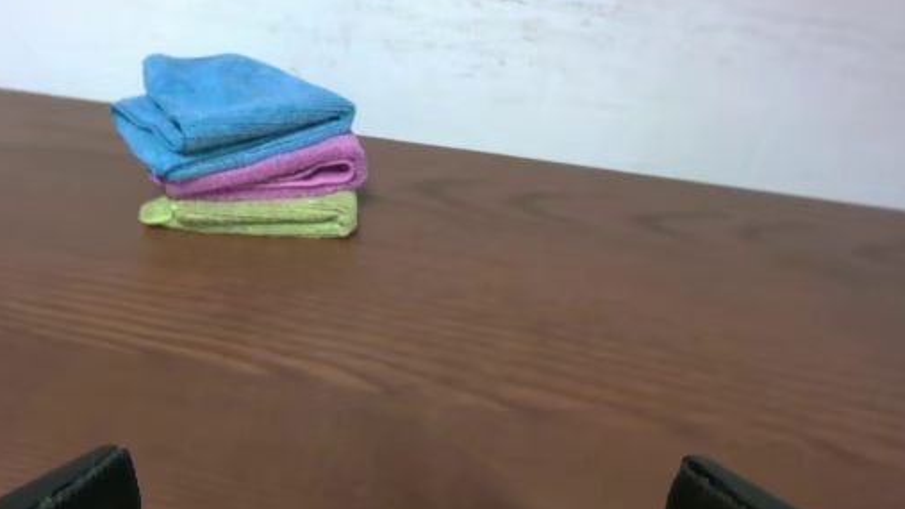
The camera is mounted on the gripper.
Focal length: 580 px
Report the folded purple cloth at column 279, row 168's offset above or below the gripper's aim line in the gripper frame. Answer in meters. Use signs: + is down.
0.045
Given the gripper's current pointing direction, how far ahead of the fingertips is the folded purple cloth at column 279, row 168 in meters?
0.345
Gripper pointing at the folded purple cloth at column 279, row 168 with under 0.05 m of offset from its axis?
no
